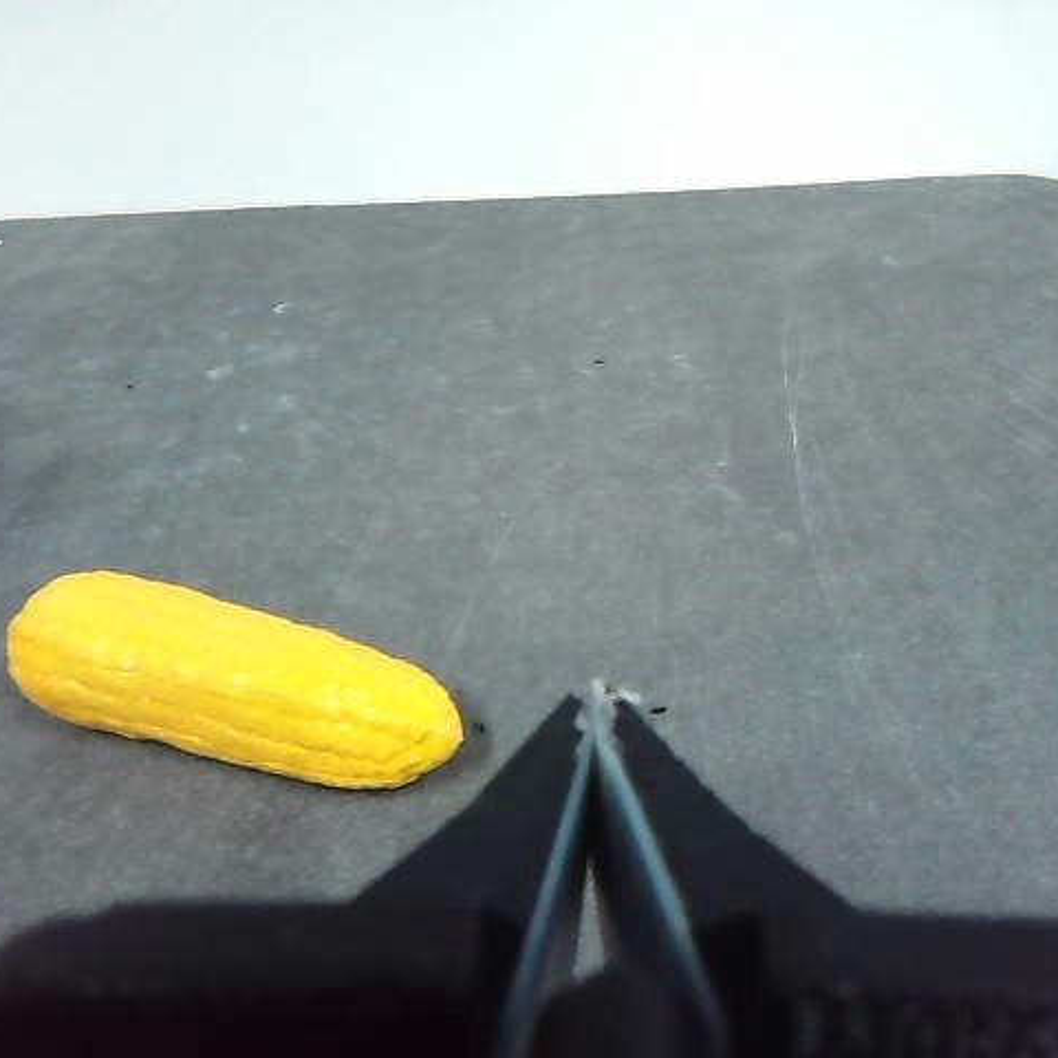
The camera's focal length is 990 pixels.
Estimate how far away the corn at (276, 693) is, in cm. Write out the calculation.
True size ≈ 13.3 cm
Edges: (7, 625), (464, 741)
Size in the image = sqrt((464 - 7)^2 + (741 - 625)^2) = 471 px
Depth = focal length * true size / size in the image = 990 * 13.3 / 471 = 28.0 cm
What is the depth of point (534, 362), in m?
0.493
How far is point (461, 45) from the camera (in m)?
0.650
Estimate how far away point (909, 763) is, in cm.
27.7
